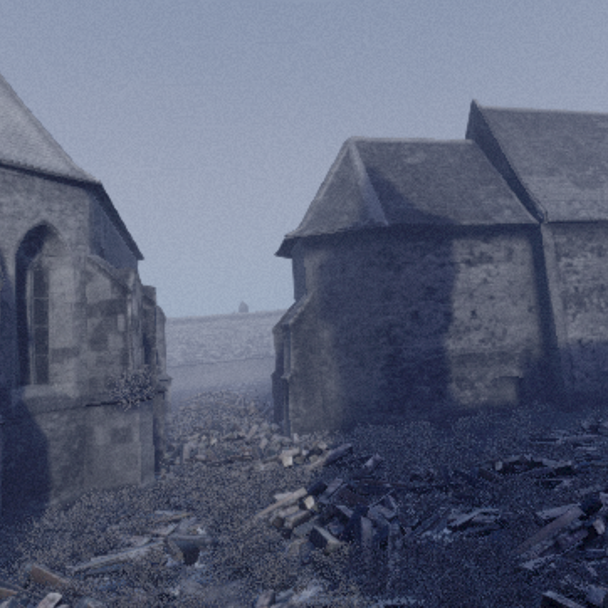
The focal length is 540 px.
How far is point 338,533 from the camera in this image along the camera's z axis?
838 cm

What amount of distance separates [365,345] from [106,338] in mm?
8626

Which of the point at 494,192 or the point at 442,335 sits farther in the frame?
the point at 494,192

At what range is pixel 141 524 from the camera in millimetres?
10538

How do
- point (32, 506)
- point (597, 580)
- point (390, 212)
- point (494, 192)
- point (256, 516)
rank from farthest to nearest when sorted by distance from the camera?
point (494, 192) → point (390, 212) → point (32, 506) → point (256, 516) → point (597, 580)

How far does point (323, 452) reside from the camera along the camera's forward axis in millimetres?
13833

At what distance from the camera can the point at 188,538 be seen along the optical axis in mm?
9390

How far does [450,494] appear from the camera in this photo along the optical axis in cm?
964

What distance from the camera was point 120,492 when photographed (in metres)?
13.0

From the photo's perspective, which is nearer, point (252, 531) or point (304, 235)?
point (252, 531)

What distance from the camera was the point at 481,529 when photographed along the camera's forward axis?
8.02 meters

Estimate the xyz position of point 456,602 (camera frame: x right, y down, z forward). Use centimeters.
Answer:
(168, 320, 592)

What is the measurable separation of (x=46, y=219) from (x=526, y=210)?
52.3 feet

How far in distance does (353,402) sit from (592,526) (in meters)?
12.3

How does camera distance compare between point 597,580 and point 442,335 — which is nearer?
point 597,580

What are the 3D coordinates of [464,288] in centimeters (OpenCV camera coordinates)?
(588, -60, 1890)

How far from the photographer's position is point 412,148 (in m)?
22.3

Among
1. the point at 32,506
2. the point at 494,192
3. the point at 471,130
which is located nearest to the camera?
the point at 32,506

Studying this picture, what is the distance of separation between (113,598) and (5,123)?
36.4ft

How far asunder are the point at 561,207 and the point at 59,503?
719 inches

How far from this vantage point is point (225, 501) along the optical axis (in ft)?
33.8

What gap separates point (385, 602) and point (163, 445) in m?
11.2

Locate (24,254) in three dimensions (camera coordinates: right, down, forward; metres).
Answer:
(-6.22, -1.19, 13.03)
